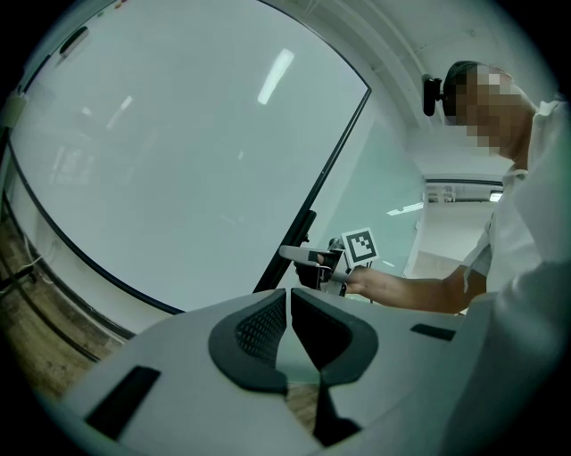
Check which of the glossy board at (179, 160) and the spot at pixel (289, 227) is farther from the camera.
[A] the glossy board at (179, 160) [B] the spot at pixel (289, 227)
Answer: B
How far does the camera sit from the spot at pixel (190, 267)?
[A] 9.9 centimetres [B] 4.6 centimetres [C] 21.5 centimetres [D] 46.7 centimetres
Answer: C
Is it the spot at pixel (219, 161) or the spot at pixel (308, 209) that's closer to the camera?
[A] the spot at pixel (219, 161) [B] the spot at pixel (308, 209)
Answer: A
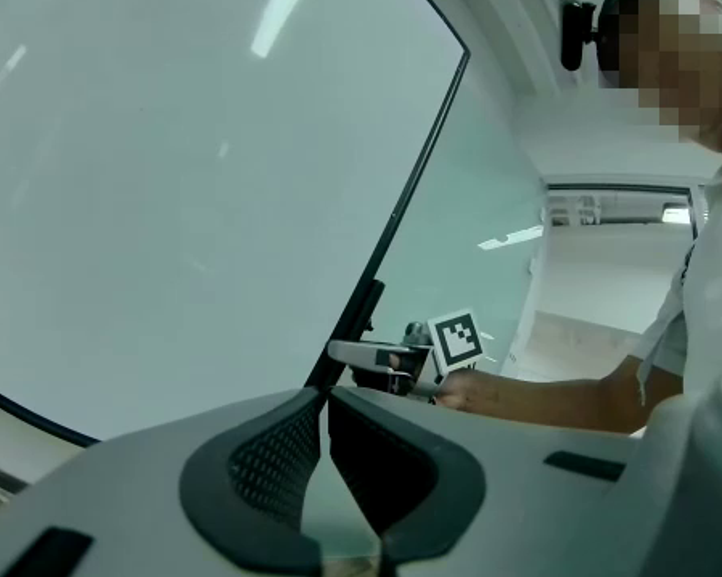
Check which of the spot at pixel (333, 163) and the board at (127, 158) is farther from the camera.
[A] the spot at pixel (333, 163) [B] the board at (127, 158)
Answer: A
How far does the camera sit from the spot at pixel (224, 298)?
[A] 36.3 centimetres [B] 13.1 centimetres [C] 60.5 centimetres [D] 21.8 centimetres
Answer: D
Is it the spot at pixel (127, 81) or the spot at pixel (488, 288) that's closer to the camera?
[A] the spot at pixel (488, 288) [B] the spot at pixel (127, 81)
Answer: B
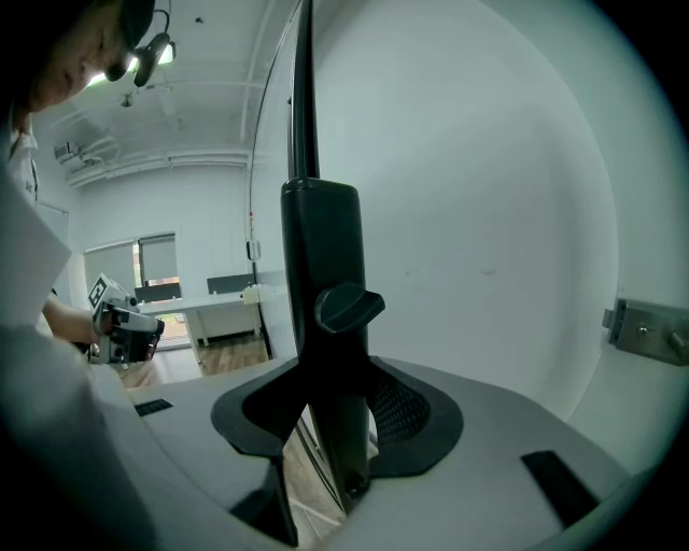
Check which of the spot at pixel (256, 326) and the black post at (320, 249) is farther from the camera.
[A] the spot at pixel (256, 326) [B] the black post at (320, 249)
Answer: A
How far does the camera sit from the spot at pixel (224, 365)?
[A] 156.6 centimetres [B] 481.2 centimetres [C] 843.6 centimetres [D] 274.5 centimetres
Answer: A
Is it the spot at pixel (231, 257) or the spot at pixel (296, 235) that's closer to the camera?
[A] the spot at pixel (296, 235) [B] the spot at pixel (231, 257)
Answer: A
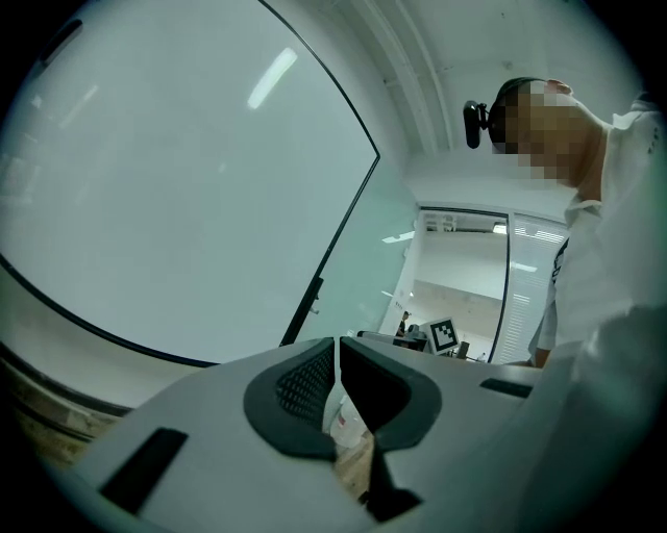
Check which of the spot at pixel (211, 173) and the spot at pixel (293, 310) is farther from the camera.
[A] the spot at pixel (211, 173) [B] the spot at pixel (293, 310)
Answer: B
How far does the camera sit from the spot at pixel (238, 279)?
[A] 122.7 centimetres [B] 62.3 centimetres [C] 16.0 centimetres [D] 31.6 centimetres
Answer: D
Is it the spot at pixel (390, 299) or the spot at pixel (399, 316) that's closer to the camera?
[A] the spot at pixel (399, 316) [B] the spot at pixel (390, 299)
Answer: B
